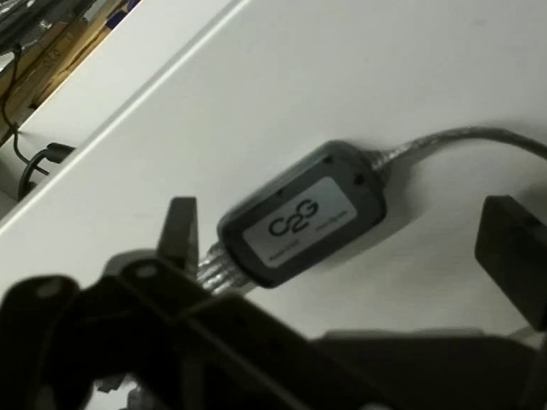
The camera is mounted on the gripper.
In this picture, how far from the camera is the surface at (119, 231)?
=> around 0.190m
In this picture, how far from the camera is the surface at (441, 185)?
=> around 0.186m
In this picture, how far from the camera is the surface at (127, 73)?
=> around 0.516m
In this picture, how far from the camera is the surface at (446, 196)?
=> around 0.189m
